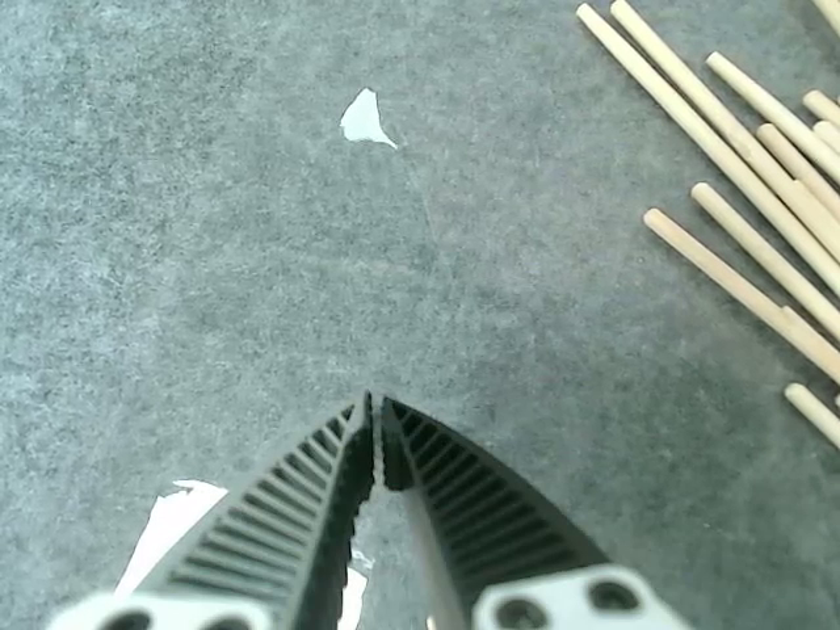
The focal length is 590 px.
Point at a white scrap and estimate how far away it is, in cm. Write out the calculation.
Position in the image: (365, 118)
Endpoints: (342, 133), (379, 119)
Apparent span = sqrt((379 - 342)**2 + (133 - 119)**2) = 40 px
Actual span ~ 1.4 cm
Depth = focal length * actual span / apparent span = 590 * 1.4 / 40 = 20.6 cm
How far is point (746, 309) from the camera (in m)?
0.180
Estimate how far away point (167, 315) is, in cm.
19.8
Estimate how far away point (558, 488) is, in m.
0.176
